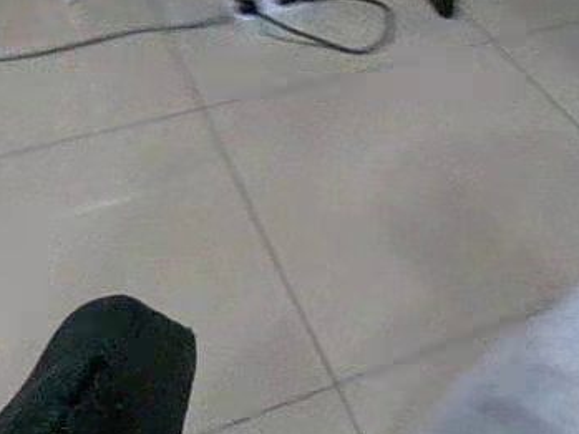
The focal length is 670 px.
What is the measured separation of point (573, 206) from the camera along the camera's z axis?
932mm

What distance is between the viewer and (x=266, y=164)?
102.6 cm

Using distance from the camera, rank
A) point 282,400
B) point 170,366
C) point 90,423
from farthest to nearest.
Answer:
point 282,400 > point 170,366 > point 90,423

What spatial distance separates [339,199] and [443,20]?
0.51 metres

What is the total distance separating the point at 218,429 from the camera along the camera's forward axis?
2.445ft

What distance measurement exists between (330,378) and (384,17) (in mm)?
774

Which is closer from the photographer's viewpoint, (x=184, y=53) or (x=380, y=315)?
(x=380, y=315)

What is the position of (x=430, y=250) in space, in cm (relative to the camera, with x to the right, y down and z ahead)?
(19.0, 4.6, 89.5)

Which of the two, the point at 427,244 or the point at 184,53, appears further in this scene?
the point at 184,53

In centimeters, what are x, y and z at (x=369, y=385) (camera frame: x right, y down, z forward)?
(9.3, 19.7, 77.0)

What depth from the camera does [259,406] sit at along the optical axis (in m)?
0.76

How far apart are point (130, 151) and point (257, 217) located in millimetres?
244

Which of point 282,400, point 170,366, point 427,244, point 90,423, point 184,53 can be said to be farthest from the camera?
point 184,53

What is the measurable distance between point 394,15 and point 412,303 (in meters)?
0.67

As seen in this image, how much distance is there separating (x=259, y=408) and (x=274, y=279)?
183 mm

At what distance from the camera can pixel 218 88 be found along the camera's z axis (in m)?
1.17

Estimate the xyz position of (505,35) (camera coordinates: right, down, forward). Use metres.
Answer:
(0.396, -0.332, 1.235)

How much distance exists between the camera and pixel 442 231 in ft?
3.01

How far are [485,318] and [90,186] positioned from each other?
588 mm

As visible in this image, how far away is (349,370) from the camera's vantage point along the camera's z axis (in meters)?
0.79

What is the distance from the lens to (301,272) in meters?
0.89

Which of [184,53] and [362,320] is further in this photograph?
[184,53]

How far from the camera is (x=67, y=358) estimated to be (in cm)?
7.9
